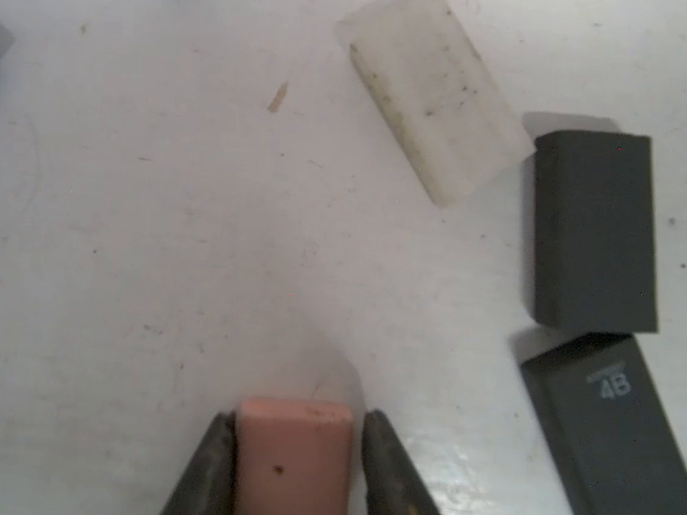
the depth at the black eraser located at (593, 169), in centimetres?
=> It's 9.6 centimetres away.
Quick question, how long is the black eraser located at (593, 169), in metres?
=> About 0.043 metres.
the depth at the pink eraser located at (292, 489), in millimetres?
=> Looks like 85 millimetres.
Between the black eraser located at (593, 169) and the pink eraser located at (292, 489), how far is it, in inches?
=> Approximately 3.7 inches.
